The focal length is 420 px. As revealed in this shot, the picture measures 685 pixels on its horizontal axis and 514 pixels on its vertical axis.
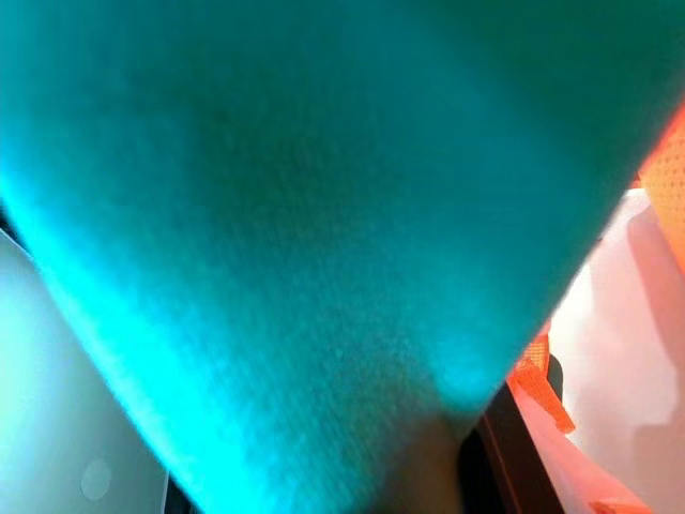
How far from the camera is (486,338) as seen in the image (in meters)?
0.061

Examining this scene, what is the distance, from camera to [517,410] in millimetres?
67

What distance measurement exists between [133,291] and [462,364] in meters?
0.045

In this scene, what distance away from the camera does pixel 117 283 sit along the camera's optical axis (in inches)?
1.91

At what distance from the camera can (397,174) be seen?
54 millimetres

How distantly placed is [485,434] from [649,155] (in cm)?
5.0

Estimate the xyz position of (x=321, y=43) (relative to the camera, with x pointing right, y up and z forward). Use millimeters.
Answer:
(-2, 24, 47)

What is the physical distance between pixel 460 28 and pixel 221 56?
29 mm

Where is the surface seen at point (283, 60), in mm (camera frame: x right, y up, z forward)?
(-6, 22, 47)

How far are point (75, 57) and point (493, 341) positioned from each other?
0.061m

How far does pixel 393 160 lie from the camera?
0.175ft

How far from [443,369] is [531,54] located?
1.74 inches

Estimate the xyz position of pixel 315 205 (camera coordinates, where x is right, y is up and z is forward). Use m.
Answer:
(-0.003, 0.006, 0.052)

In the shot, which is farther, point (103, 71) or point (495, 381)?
point (495, 381)

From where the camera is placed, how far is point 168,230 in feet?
0.157

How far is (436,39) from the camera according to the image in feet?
0.167

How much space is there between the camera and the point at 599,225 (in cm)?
6.4

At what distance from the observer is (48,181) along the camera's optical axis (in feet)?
0.147
